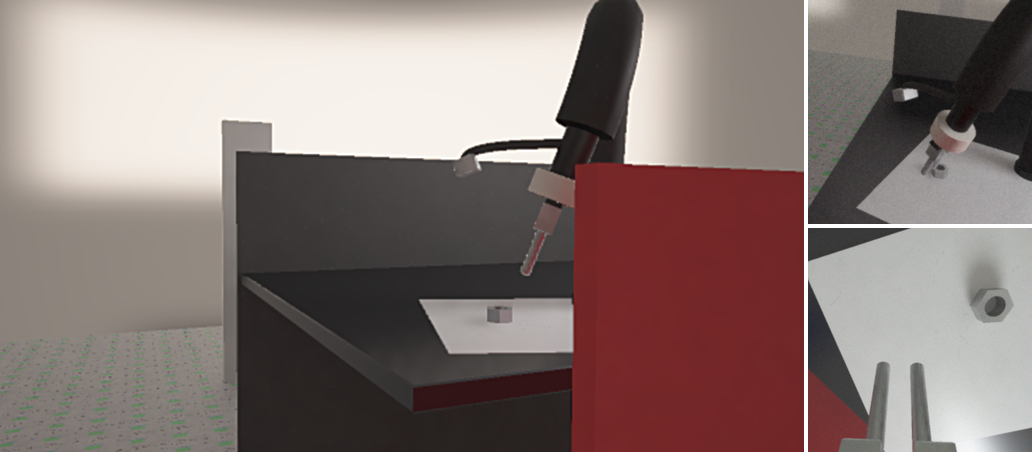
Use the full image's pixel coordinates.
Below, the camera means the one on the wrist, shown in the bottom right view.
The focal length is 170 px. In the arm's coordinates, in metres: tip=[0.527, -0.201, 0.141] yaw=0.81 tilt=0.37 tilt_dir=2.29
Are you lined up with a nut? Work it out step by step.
Nut: at (999, 306)
Where the gripper would land: (898, 333)
Error right in the image ≈ 0.125 m
Error up in the image ≈ 0.040 m
Image right, in the arm's axes = (cos(yaw), sin(yaw)) = (cos(0.81), sin(0.81)) = (0.689, 0.724)
Image up, in the arm's axes = (-sin(yaw), cos(yaw)) = (-0.724, 0.689)
Move = error right × image right + error up × image up = 0.125 × (0.689, 0.724) + 0.040 × (-0.724, 0.689) = (0.057, 0.118) m
New position = tip + move = (0.527, -0.201) + (0.057, 0.118) = (0.584, -0.083) m
Distance to move = √(0.057² + 0.118²) = 0.131 m
Lined up (within 0.02 m)? 0.131 ≥ 0.02, so no
